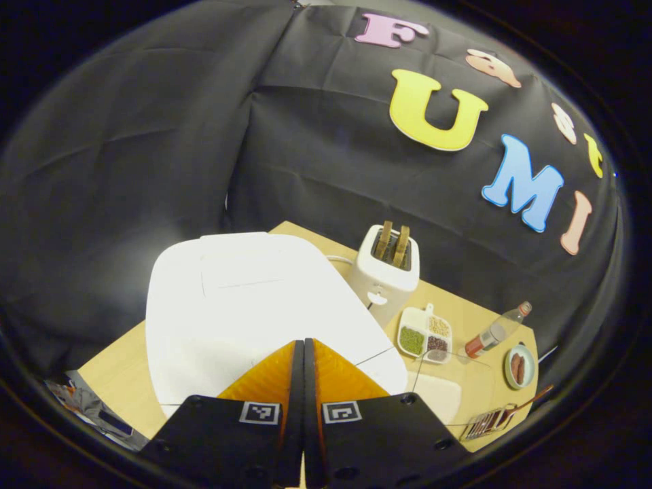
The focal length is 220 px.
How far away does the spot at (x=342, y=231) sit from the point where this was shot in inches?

Approx. 33.9 in.

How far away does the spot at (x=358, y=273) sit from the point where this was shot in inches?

Approx. 16.9 in.

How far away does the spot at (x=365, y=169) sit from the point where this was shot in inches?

Approx. 28.3 in.

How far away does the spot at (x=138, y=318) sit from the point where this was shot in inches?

Approx. 26.7 in.

